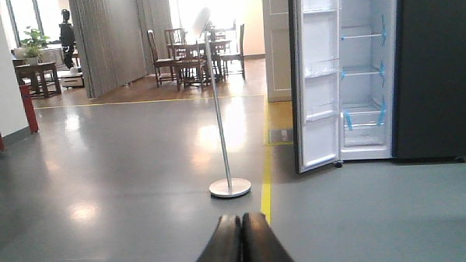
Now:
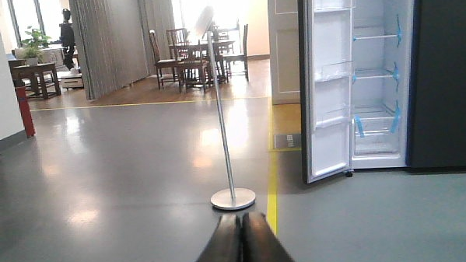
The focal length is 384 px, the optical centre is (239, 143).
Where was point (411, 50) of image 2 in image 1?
[395, 48]
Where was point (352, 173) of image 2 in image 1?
[341, 164]
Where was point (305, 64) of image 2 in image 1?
[296, 61]
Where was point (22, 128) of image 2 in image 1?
[27, 125]
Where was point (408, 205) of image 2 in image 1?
[392, 192]
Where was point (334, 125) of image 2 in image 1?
[324, 118]
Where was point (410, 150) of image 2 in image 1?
[395, 142]
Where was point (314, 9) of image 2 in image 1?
[303, 10]
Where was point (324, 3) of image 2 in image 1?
[313, 4]
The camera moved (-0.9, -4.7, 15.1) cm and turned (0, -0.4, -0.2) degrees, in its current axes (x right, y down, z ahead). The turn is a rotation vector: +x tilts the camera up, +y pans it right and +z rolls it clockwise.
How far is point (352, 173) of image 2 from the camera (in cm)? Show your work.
Same point in image 1: (341, 164)
Lens distortion: small
Corrected for the turn = (341, 164) rotated by (0, 0.4, 0.2) degrees = (344, 164)
Disparity in y = 164 − 173 = -9 px, too small to triangulate
Depth by eye ≈ 249.7 cm
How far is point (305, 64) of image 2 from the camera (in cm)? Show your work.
Same point in image 1: (296, 61)
Lens distortion: small
Corrected for the turn = (296, 61) rotated by (0, 0.4, 0.2) degrees = (299, 61)
Disparity in x = 299 − 305 = -6 px, too small to triangulate
Depth by eye ≈ 211.1 cm
